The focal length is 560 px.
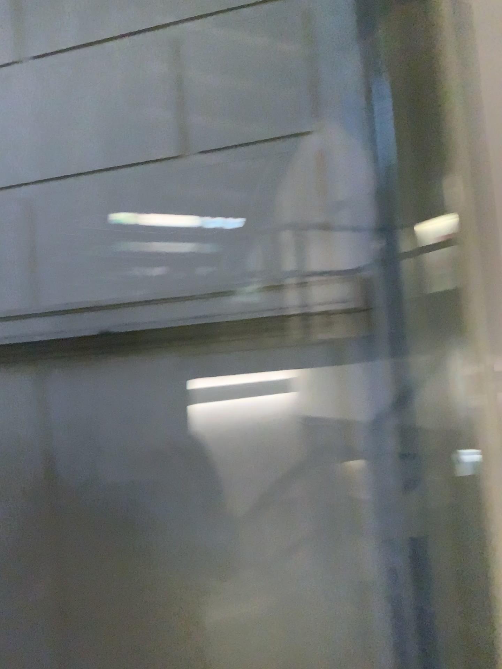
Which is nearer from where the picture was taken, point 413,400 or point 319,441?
point 413,400

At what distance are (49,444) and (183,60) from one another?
1216 mm

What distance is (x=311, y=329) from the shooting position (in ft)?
5.05

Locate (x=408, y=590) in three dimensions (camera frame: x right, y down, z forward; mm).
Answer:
(398, 664, 1405)

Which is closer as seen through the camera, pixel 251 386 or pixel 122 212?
pixel 251 386

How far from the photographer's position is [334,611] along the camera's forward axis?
58.1 inches

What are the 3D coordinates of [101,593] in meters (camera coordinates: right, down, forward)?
(-0.43, 0.78, 1.63)

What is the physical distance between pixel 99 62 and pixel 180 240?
63 cm

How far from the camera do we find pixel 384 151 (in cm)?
143

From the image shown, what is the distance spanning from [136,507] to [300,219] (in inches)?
37.5

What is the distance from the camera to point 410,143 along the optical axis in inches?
53.4

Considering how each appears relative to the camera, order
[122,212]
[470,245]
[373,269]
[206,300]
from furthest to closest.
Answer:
[122,212] > [206,300] > [373,269] > [470,245]

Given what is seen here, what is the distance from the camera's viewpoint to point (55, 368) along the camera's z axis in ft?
5.50

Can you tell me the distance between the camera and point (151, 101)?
1.66 meters

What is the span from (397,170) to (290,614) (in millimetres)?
1198

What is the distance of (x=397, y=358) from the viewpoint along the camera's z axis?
4.73ft

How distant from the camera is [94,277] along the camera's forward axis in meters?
1.66

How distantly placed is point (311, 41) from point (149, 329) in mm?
937

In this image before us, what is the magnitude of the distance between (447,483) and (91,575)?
1.06 metres

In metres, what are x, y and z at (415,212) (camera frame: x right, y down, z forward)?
(0.40, -0.28, 1.36)

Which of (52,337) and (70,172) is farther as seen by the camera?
(70,172)

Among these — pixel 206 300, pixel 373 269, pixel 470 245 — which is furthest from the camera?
pixel 206 300

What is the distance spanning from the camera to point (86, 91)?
67.4 inches
